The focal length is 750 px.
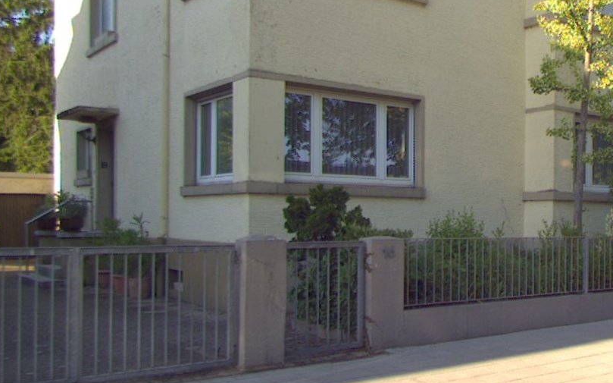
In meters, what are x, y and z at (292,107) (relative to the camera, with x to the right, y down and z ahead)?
(-0.18, -1.20, 11.49)

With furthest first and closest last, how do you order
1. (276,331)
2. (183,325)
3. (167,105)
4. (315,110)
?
1. (167,105)
2. (315,110)
3. (183,325)
4. (276,331)

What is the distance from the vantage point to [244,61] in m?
10.7

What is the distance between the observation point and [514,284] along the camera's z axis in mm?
9509

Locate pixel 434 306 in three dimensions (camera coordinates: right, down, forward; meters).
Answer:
(1.42, 1.23, 8.26)

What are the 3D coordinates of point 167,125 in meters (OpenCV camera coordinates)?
(-2.23, -1.05, 13.26)

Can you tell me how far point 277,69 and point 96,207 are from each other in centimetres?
753

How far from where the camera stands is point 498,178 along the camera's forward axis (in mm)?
12812

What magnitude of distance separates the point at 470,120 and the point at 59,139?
11.2m

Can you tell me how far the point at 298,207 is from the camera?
362 inches

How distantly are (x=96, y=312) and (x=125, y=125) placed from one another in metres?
5.14

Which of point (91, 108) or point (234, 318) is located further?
point (91, 108)

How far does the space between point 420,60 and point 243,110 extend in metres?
3.09

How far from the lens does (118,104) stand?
15.7 metres

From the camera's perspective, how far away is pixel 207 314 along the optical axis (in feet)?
23.2

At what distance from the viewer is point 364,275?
7936mm

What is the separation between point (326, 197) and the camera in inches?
357

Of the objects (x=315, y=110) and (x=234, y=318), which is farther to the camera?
(x=315, y=110)

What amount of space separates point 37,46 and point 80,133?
1276 centimetres

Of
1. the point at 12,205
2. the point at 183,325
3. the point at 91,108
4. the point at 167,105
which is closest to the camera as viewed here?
the point at 183,325

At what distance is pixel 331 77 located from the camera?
11164mm

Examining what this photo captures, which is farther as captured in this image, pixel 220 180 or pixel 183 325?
pixel 220 180

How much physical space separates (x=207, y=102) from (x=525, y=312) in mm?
6295
